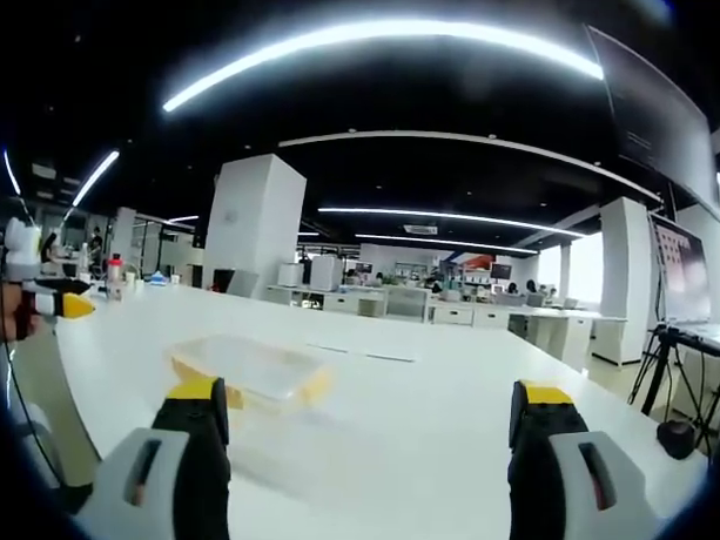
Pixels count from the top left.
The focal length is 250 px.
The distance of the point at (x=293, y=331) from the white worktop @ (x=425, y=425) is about 0.57 m.
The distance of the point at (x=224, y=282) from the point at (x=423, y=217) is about 4.13 m.
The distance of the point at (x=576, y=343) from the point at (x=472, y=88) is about 2.93 m.
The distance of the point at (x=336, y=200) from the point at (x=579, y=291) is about 6.43 m.
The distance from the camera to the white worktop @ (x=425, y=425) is 0.27 m.
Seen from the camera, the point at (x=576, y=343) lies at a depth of 1.89 m.
